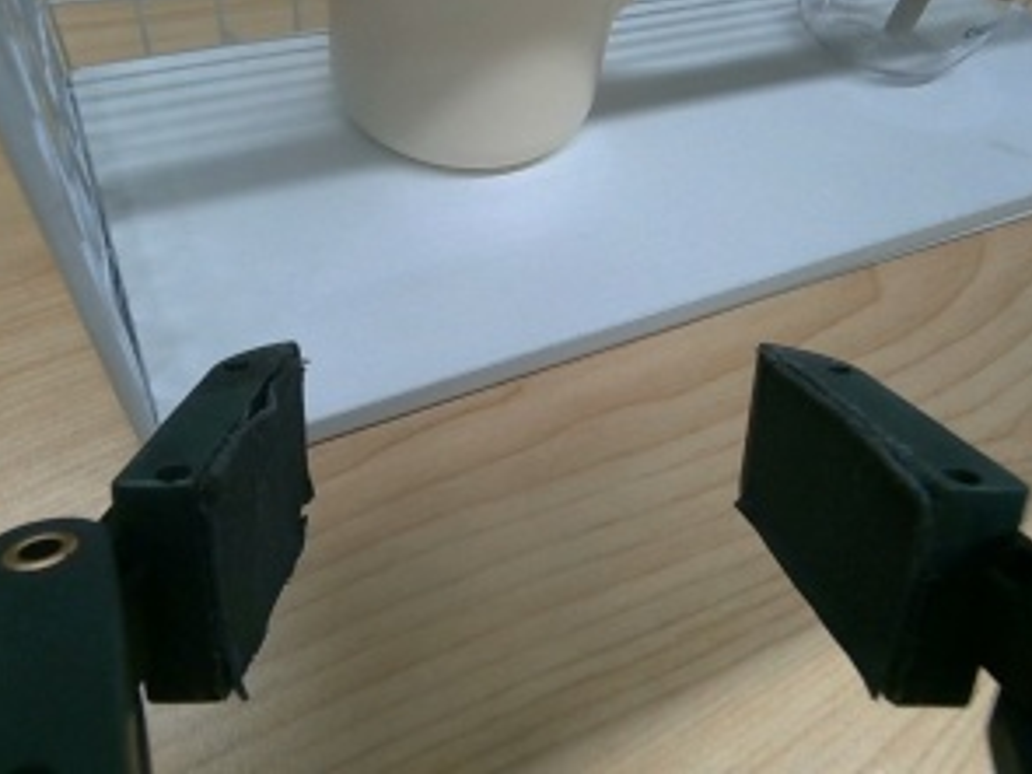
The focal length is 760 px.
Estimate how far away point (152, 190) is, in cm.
21.6
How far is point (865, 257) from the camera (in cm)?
23.9
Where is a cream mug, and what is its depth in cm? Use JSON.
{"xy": [470, 12], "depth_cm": 19.4}
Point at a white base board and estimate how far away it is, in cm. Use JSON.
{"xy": [757, 169], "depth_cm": 24.9}
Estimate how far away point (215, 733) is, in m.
0.150
